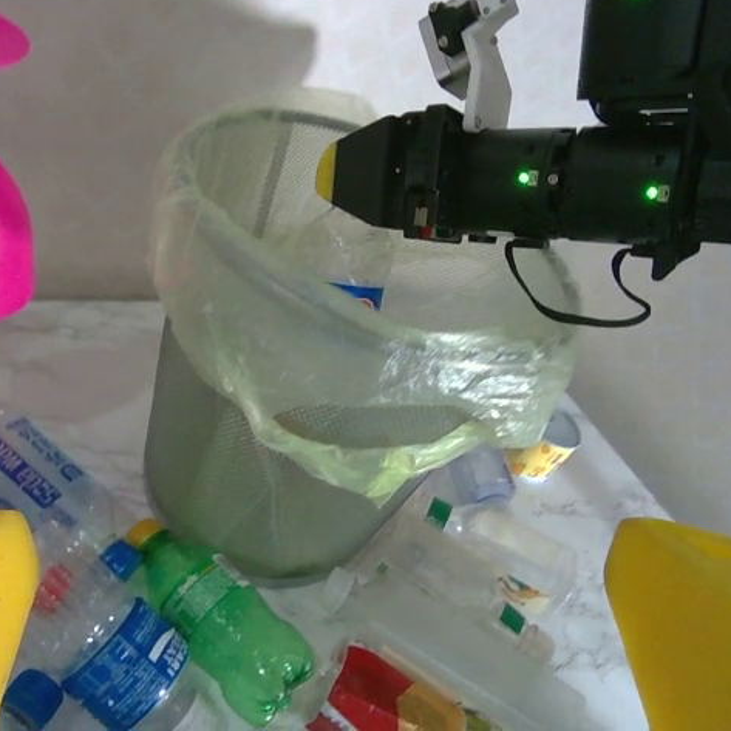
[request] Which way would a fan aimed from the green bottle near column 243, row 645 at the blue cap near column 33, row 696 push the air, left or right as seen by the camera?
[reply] Left
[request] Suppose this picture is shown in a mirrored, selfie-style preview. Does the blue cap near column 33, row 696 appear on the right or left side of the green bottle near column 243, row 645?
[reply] Right
